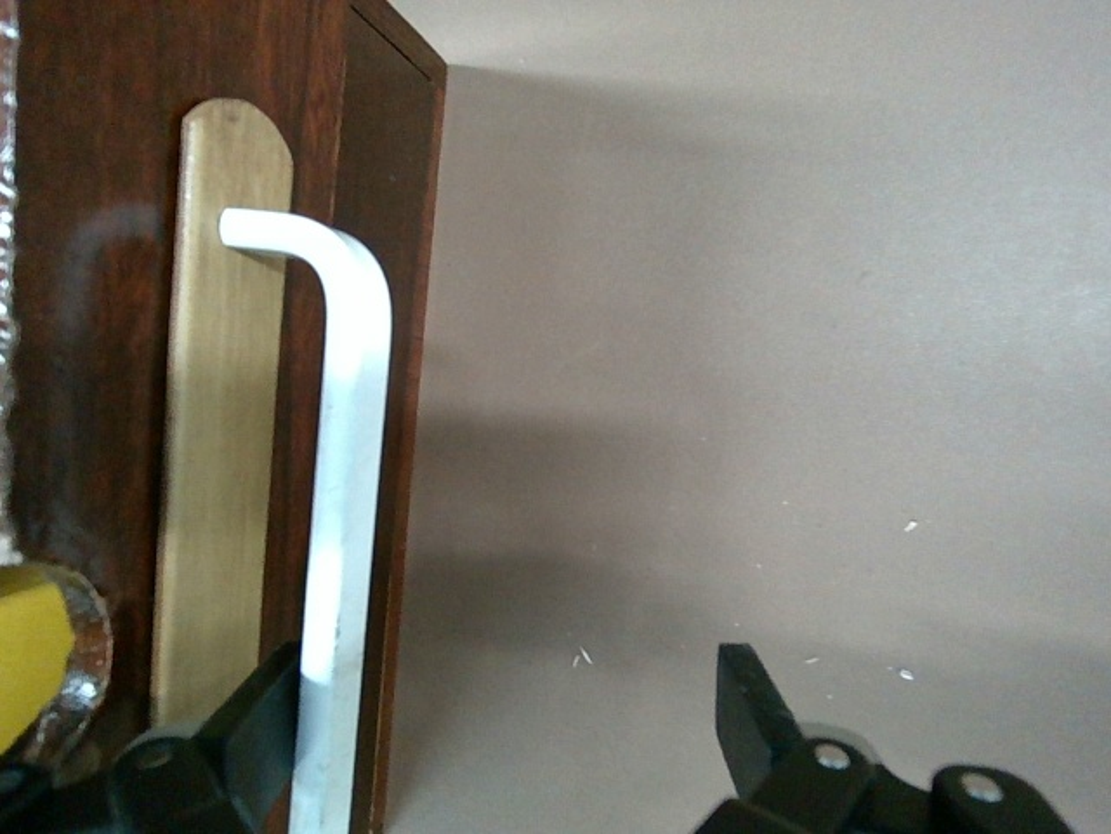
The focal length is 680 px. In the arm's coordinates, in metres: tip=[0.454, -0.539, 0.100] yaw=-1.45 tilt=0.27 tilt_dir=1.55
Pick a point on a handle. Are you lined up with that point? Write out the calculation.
Handle: at (348, 522)
Where the gripper would land: (611, 563)
Error right in the picture: about -0.020 m
Error up in the picture: about 0.046 m
Picture right, in the arm's axes = (cos(yaw), sin(yaw)) = (cos(-1.45), sin(-1.45)) = (0.121, -0.993)
Picture up, in the arm's axes = (-sin(yaw), cos(yaw)) = (0.993, 0.121)
Move = error right * picture right + error up * picture up = -0.020 * (0.121, -0.993) + 0.046 * (0.993, 0.121) = (0.043, 0.025) m
Goal = tip + move = (0.454, -0.539) + (0.043, 0.025) = (0.497, -0.514) m
Length of the move = sqrt(0.043^2 + 0.025^2) = 0.050 m
Lined up (within 0.02 m)? 0.050 >= 0.02, so no
